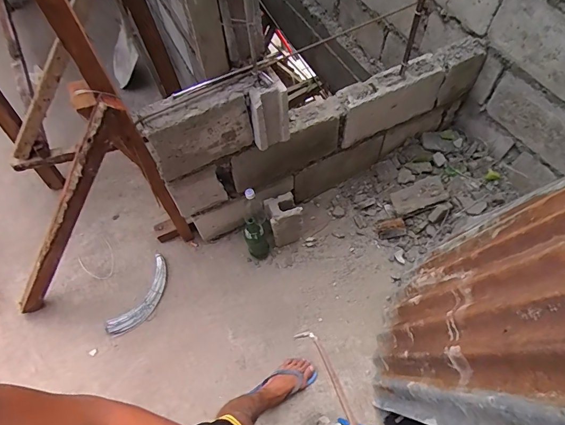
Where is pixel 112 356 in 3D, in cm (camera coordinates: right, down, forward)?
(-61.5, 51.8, 134.3)

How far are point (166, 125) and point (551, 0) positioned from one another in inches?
46.81

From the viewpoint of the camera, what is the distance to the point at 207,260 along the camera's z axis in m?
1.499

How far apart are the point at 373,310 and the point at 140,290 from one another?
0.902 meters

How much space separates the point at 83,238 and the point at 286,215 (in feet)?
3.102

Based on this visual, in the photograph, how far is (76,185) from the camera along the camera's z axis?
105.5 cm

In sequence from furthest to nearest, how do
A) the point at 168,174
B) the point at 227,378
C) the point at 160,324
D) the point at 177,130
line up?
the point at 160,324, the point at 227,378, the point at 168,174, the point at 177,130

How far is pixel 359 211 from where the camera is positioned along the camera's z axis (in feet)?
5.081

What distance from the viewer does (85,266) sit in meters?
1.564

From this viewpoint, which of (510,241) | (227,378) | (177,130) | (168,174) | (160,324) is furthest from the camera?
(160,324)

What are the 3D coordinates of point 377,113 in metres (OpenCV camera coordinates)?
(0.342, -0.356, 1.344)

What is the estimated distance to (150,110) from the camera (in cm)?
101.2

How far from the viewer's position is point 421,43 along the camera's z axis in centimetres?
165.6

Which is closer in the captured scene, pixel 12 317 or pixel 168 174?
pixel 168 174

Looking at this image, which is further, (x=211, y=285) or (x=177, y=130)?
(x=211, y=285)

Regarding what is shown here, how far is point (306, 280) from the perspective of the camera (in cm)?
142.7

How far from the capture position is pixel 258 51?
39.82 inches

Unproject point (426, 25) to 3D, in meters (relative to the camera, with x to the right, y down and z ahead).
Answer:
(0.618, -0.803, 1.606)

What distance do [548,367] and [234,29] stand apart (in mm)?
952

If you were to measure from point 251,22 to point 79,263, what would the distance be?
1.230 meters

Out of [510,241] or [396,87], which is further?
[396,87]

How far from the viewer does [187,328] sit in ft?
4.543

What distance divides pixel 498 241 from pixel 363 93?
2.358 feet
